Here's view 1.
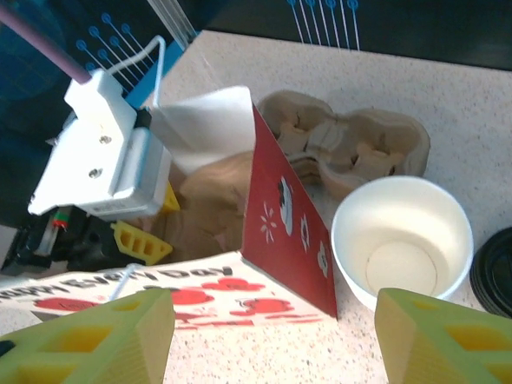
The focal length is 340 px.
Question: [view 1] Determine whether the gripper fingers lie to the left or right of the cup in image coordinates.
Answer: Left

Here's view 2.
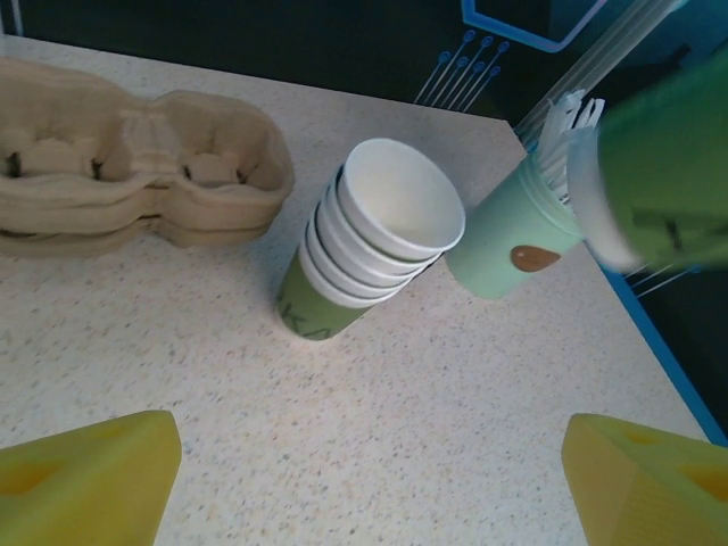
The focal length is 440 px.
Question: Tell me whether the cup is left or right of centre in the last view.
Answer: Right

